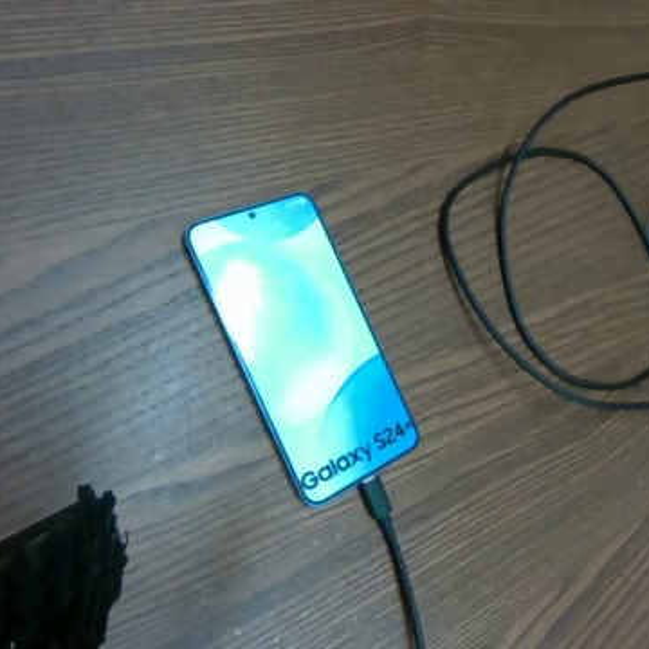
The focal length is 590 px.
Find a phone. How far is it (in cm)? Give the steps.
Location: (305, 348)
Edges: (243, 210), (364, 476)
Span in pixels = √((364 − 243)² + (476 − 210)²) = 292 px
Actual span ≈ 15.5 cm
Depth = focal length × actual span ÷ span in pixels = 590 × 15.5 ÷ 292 = 31.3 cm
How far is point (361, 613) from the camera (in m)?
0.305
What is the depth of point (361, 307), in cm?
33.1
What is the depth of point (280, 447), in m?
0.297
